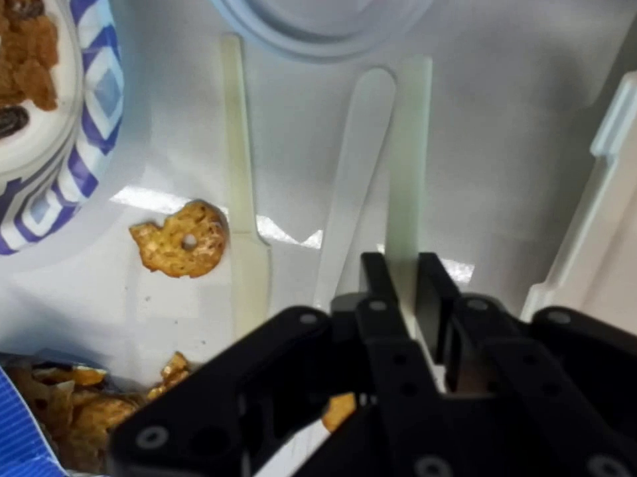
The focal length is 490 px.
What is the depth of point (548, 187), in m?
0.212
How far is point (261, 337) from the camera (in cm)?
11.2
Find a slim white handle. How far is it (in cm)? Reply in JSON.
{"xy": [353, 179], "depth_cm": 21.0}
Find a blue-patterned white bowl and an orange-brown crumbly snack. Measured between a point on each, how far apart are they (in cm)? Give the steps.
Blue-patterned white bowl: pixel (103, 93), depth ≈ 16.4 cm
Orange-brown crumbly snack: pixel (169, 247), depth ≈ 21.6 cm
Offset in the image plane ≈ 5.3 cm
Depth offset = 21.6 − 16.4 = 5.2 cm
Total distance = √(offset in the image plane² + depth offset²) = √(5.3² + 5.2²) = 7.4 cm
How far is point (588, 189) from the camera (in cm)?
21.1
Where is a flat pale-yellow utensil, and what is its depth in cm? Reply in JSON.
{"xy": [242, 173], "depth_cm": 20.7}
